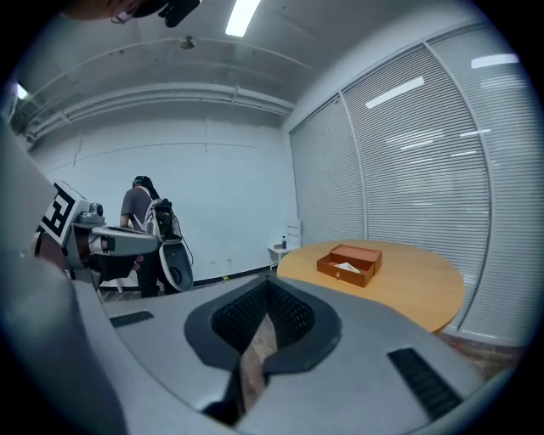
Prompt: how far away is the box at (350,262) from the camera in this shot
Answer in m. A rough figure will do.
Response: 0.6 m

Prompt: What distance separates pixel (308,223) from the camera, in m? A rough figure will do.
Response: 1.9 m

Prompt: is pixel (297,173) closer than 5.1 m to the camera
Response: yes

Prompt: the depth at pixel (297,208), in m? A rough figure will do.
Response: 2.1 m

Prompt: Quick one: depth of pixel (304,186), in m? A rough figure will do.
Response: 1.9 m

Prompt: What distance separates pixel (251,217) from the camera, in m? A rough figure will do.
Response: 2.1 m

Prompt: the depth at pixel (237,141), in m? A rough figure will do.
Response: 2.0 m

